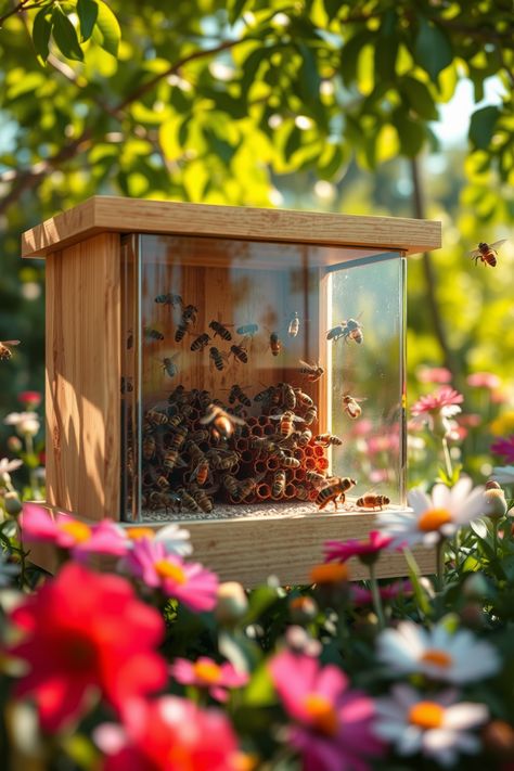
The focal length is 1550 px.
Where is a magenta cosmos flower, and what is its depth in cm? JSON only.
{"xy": [73, 532], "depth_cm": 69.1}
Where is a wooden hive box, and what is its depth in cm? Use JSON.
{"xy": [215, 339], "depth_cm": 92.3}
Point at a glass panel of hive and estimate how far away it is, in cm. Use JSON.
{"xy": [262, 378], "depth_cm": 93.6}
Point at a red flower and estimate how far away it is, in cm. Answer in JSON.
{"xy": [86, 645], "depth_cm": 56.6}
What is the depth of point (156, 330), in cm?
88.7
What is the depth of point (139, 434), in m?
0.87
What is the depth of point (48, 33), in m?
1.00
